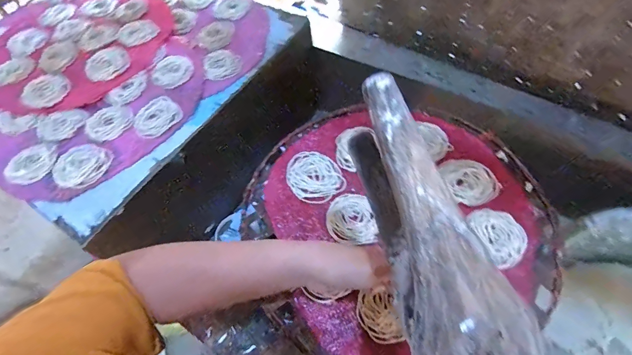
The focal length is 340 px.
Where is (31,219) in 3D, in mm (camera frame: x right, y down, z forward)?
(-884, 129, 1056)

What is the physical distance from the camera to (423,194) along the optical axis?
19.8 centimetres

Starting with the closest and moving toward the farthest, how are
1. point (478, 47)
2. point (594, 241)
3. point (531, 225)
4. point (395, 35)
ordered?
1. point (531, 225)
2. point (594, 241)
3. point (478, 47)
4. point (395, 35)

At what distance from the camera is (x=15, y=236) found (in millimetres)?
1046

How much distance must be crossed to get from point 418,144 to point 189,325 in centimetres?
54.2

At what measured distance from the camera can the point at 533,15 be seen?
0.577 metres

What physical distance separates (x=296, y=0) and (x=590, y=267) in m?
0.894

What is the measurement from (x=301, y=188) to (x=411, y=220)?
290 mm

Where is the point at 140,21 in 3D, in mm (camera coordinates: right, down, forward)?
(-334, -296, 646)

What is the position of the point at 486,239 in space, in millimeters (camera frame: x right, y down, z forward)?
(207, 76, 414)

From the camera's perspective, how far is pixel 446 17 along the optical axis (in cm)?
68.2

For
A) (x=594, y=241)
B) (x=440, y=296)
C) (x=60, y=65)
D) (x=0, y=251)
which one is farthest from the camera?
(x=0, y=251)

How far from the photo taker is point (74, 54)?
2.017 feet

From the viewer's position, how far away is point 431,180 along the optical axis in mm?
198

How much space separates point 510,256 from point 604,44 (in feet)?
1.403

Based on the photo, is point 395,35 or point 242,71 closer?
point 242,71

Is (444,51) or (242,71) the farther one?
(444,51)

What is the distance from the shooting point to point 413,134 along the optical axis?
0.664ft

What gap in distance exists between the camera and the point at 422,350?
187 millimetres

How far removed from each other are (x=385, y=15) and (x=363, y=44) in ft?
0.281

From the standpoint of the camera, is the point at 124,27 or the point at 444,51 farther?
the point at 444,51

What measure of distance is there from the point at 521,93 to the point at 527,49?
0.095m

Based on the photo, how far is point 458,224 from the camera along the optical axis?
0.193 m
